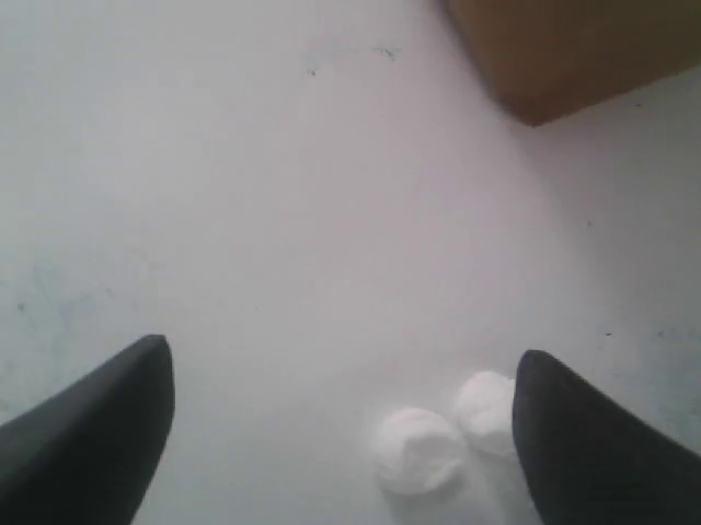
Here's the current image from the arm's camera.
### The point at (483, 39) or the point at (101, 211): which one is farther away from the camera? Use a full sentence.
Of the two, the point at (483, 39) and the point at (101, 211), the farther is the point at (483, 39).

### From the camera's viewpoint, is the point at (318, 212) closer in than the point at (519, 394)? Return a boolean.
false

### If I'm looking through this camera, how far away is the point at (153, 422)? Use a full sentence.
The depth of the point at (153, 422) is 10.8 centimeters.

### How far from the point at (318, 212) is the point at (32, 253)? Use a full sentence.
The 3D distance between the point at (32, 253) and the point at (318, 212) comes to 9.1 centimeters.

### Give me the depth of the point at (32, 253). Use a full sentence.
The distance from the camera to the point at (32, 253) is 16.9 centimeters.

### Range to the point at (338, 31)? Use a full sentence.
The image puts the point at (338, 31) at a depth of 21.9 centimeters.

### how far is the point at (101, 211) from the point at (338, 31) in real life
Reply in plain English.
Straight-line distance, the point at (338, 31) to the point at (101, 211): 11.5 centimeters.

